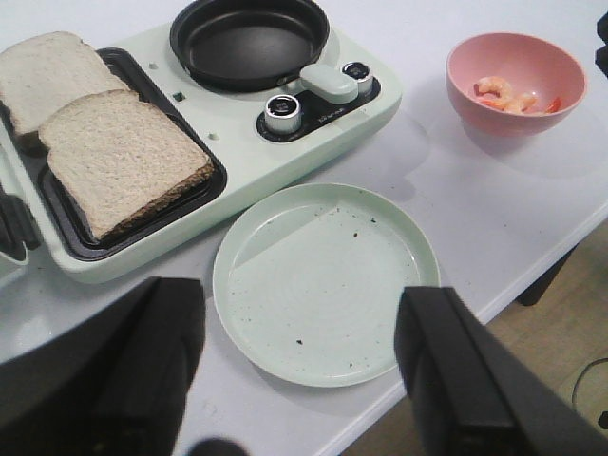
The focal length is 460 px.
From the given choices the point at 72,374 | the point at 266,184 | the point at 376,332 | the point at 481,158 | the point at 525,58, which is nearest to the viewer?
the point at 72,374

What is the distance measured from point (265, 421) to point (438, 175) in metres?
0.280

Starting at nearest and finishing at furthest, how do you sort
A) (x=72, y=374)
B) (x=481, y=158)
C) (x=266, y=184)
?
(x=72, y=374), (x=266, y=184), (x=481, y=158)

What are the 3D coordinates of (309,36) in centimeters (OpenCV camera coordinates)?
(0.5, -18.5, 50.9)

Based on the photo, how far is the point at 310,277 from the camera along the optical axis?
1.304ft

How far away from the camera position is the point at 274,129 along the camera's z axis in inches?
16.45

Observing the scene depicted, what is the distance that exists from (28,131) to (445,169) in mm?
387

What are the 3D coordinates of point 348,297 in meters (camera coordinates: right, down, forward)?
(0.036, 0.075, 0.386)

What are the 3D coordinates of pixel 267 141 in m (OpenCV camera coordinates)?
(-0.034, -0.059, 0.418)

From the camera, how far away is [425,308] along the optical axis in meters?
0.102

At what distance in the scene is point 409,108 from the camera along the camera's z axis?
52.8 centimetres

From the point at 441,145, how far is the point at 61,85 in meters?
0.373

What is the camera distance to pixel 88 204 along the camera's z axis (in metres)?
0.361

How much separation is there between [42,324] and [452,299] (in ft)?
1.240

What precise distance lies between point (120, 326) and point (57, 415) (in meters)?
0.022

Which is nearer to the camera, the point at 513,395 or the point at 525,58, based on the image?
the point at 513,395

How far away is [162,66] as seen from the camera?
0.486 m

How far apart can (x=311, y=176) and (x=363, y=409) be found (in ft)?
0.727

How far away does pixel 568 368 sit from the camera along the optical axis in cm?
110.4

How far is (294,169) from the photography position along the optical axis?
1.370 ft

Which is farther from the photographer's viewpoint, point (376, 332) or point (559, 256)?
point (559, 256)

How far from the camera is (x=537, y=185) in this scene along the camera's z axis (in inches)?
18.05

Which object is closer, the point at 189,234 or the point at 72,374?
the point at 72,374
